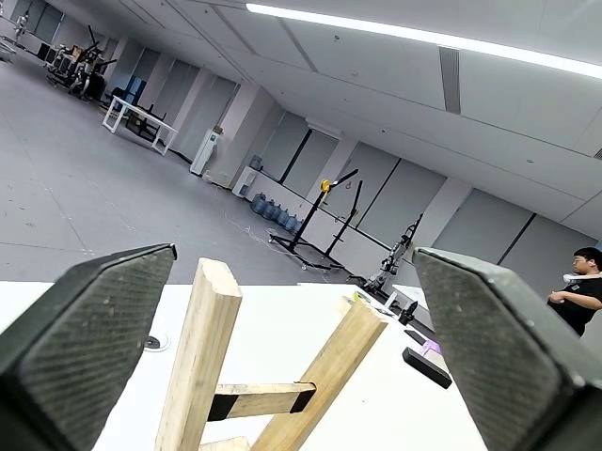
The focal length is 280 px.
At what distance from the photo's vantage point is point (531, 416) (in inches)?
1.92

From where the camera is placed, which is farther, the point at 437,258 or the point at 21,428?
the point at 437,258

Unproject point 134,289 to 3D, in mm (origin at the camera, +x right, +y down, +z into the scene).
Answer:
(-45, 13, 76)

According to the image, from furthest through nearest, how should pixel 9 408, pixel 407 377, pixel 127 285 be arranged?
pixel 407 377, pixel 127 285, pixel 9 408

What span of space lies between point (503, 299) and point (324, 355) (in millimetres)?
226

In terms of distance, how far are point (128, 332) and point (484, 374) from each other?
0.279 feet

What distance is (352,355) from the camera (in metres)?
0.25

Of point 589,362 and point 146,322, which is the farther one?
point 146,322

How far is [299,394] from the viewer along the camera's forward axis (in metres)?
0.24

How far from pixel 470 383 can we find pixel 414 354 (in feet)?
3.24

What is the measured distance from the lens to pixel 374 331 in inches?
9.46

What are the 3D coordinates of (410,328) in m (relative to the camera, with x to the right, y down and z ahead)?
(0.527, 0.423, 1.374)

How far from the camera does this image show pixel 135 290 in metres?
0.08

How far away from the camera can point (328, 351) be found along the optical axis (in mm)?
260

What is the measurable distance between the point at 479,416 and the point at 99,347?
8.5 cm

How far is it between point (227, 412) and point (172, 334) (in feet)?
1.00

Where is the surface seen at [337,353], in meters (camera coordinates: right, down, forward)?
(0.032, 0.101, 0.253)

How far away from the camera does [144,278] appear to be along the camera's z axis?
3.21 inches

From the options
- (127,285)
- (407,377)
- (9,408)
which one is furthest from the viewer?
(407,377)

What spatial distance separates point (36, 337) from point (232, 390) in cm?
17.1

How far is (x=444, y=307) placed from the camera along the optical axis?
79 millimetres

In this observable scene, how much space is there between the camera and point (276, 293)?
811mm

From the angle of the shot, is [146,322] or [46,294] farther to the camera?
[146,322]
